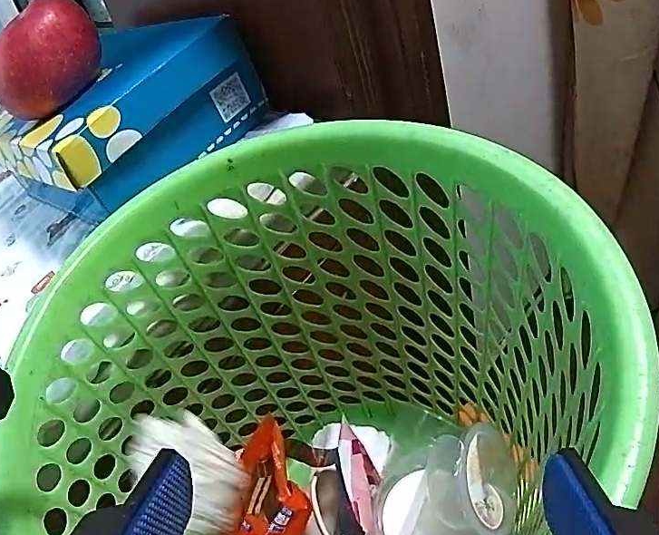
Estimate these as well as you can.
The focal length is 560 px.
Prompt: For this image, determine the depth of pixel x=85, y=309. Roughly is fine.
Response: 27 centimeters

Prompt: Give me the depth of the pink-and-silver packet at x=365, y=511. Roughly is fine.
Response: 28 centimeters

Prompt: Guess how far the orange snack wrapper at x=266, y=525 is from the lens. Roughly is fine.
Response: 30 centimeters

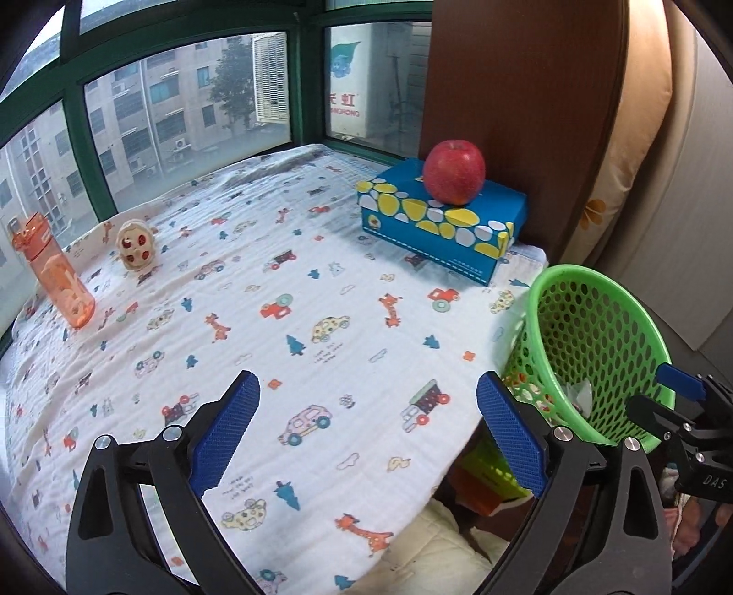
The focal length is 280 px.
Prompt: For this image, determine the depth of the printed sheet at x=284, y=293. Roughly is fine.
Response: 36 centimeters

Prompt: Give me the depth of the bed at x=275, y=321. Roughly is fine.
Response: 33 centimeters

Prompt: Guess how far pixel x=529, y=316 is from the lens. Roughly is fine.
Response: 26 centimeters

